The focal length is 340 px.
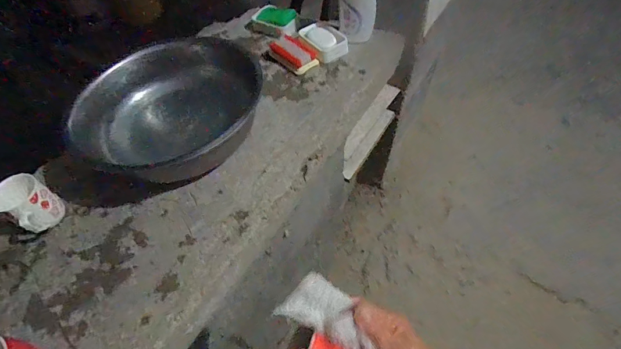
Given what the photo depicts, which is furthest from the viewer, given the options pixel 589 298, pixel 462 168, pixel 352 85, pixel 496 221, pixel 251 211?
pixel 462 168

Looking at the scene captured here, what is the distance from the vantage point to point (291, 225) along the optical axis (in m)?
0.720

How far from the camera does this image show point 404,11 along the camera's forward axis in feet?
2.669

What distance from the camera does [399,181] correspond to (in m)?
1.394

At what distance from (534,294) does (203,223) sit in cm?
119.0

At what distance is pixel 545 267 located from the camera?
1.198 m

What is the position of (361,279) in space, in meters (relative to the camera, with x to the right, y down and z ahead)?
(0.187, 0.386, 1.254)

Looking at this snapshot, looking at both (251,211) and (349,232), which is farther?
(349,232)

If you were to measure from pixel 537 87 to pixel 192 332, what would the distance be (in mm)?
1330

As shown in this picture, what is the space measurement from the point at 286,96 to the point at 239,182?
0.807 feet

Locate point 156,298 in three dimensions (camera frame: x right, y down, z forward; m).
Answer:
(-0.240, 0.192, 0.530)

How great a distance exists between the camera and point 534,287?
1199 millimetres

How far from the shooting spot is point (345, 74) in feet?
2.585

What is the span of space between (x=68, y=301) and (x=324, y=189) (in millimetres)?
541

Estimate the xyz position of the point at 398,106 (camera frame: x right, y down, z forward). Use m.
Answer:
(0.264, -0.206, 1.028)

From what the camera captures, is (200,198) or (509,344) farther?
(509,344)

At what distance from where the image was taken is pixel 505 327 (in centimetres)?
113.7

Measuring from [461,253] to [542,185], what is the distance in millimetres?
390

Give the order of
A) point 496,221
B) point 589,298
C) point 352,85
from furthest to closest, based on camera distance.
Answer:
point 496,221, point 589,298, point 352,85

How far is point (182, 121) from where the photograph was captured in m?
0.706

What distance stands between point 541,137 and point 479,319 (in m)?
0.713

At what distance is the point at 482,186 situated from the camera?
1.431m
